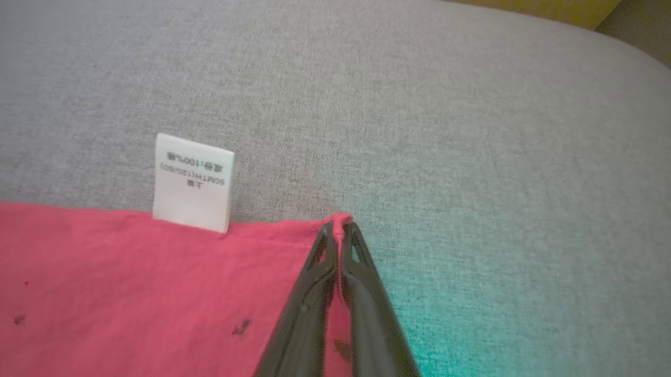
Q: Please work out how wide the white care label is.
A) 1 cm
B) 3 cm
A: B) 3 cm
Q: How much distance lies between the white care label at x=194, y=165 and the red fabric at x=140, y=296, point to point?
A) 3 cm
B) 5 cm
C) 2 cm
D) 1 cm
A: B) 5 cm
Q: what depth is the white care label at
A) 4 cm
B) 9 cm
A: B) 9 cm
